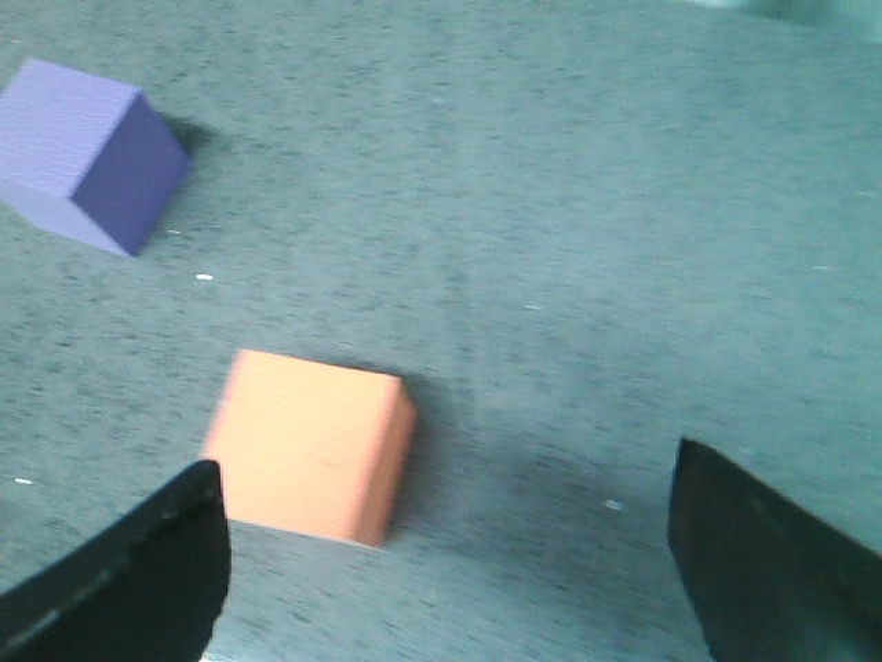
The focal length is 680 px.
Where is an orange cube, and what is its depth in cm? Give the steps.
Pixel: (310, 443)
Endpoints: (290, 531), (323, 363)
Size in pixels = √((323 − 290)² + (531 − 363)²) = 171 px
Actual size ≈ 5.8 cm
Distance from the camera = focal length × actual size ÷ size in pixels = 680 × 5.8 ÷ 171 = 23.1 cm
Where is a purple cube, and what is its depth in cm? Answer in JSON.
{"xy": [91, 153], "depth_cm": 28.6}
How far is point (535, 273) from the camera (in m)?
0.323
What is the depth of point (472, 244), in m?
0.330
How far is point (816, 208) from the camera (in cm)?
32.7
